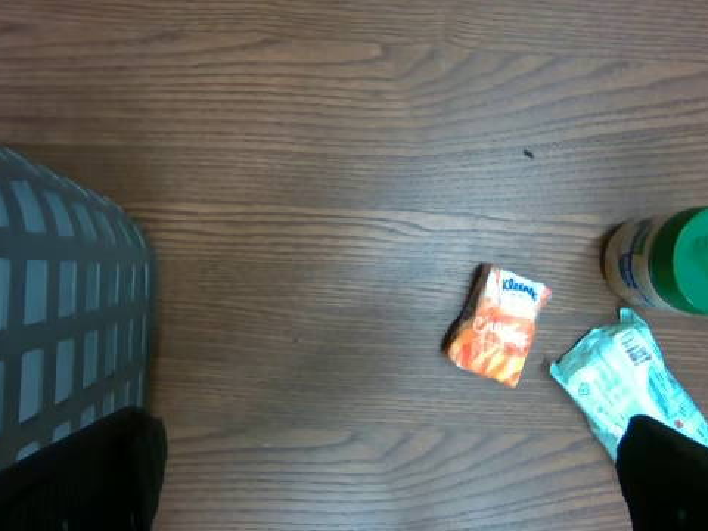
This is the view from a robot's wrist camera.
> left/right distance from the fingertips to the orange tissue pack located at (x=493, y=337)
The left/right gap between the gripper fingers and the orange tissue pack located at (x=493, y=337) measures 7.2 centimetres right.
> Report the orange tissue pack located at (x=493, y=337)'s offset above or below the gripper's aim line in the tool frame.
The gripper's vertical error to the orange tissue pack located at (x=493, y=337), expressed in its own frame, is 11.4 centimetres down.
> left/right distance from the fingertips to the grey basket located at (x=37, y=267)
The left/right gap between the gripper fingers and the grey basket located at (x=37, y=267) measures 14.2 centimetres left.
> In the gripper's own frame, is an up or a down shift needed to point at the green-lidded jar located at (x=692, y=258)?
In the gripper's frame, the vertical direction toward the green-lidded jar located at (x=692, y=258) is down.
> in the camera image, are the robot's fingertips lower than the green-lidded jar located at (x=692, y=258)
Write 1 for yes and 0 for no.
1.
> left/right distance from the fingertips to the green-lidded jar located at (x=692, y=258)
The left/right gap between the gripper fingers and the green-lidded jar located at (x=692, y=258) measures 17.7 centimetres right.
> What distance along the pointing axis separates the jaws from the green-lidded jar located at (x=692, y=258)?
The forward offset of the green-lidded jar located at (x=692, y=258) from the gripper's fingertips along the gripper's pointing direction is 18.0 centimetres.
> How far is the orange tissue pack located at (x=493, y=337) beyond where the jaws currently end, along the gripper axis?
Moving straight along its axis, the tool tip reaches the level of the orange tissue pack located at (x=493, y=337) after 20.2 centimetres.
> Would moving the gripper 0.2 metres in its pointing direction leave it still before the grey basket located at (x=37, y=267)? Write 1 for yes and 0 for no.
0
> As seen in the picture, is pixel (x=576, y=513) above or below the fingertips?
Pixel (x=576, y=513) appears below the fingertips in the picture.
